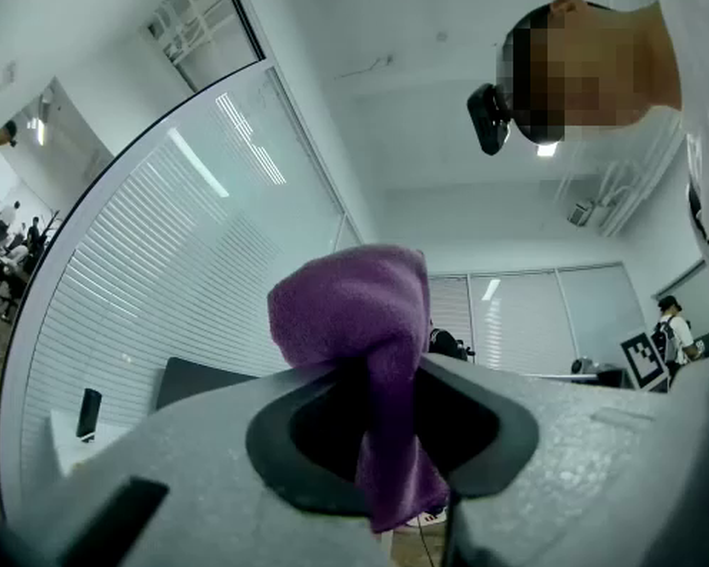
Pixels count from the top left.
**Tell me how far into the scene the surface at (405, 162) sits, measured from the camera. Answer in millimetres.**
2695

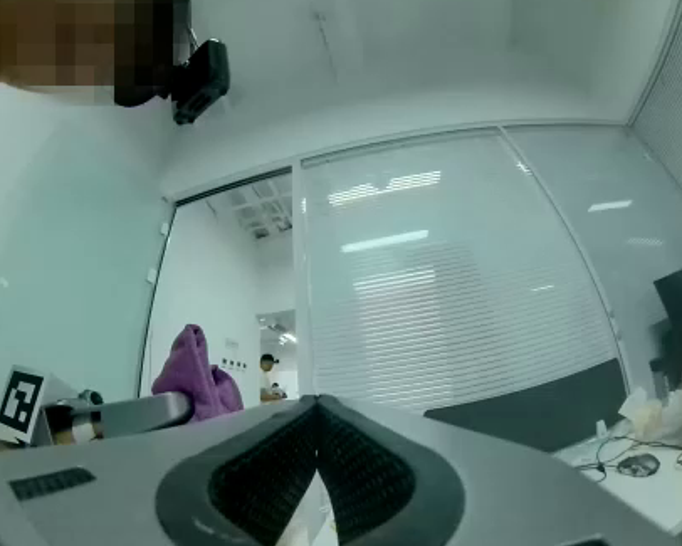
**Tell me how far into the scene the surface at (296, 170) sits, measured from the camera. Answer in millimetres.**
1430

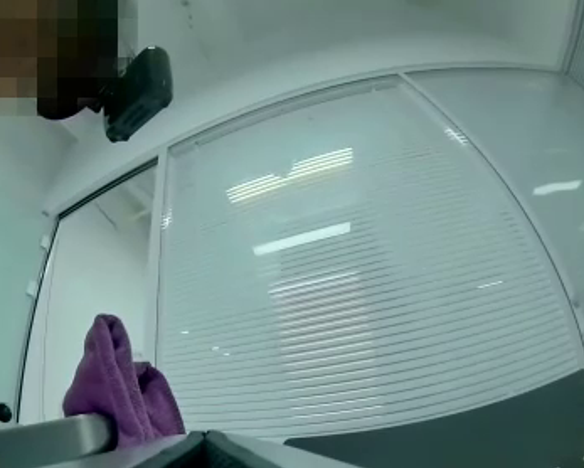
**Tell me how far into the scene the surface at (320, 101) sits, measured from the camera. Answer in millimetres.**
1330

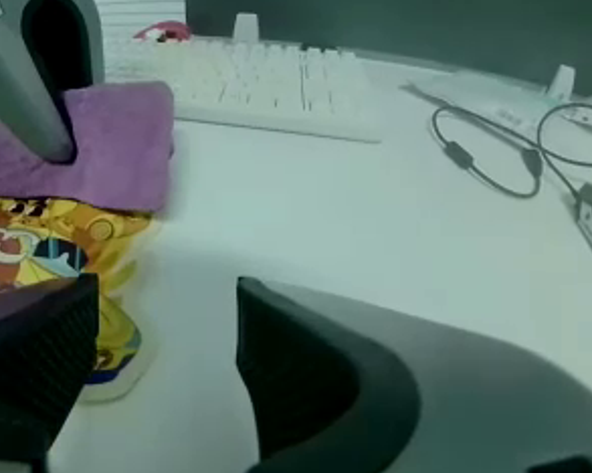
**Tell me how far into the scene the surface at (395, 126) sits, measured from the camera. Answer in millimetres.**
298

